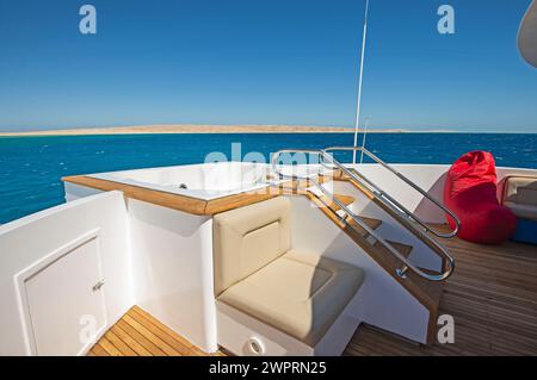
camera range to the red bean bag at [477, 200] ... 289 cm.
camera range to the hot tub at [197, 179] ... 339 cm.
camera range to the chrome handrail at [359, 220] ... 165 cm.
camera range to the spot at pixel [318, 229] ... 186 cm.
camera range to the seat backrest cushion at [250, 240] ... 161 cm.
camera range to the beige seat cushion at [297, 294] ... 147 cm.
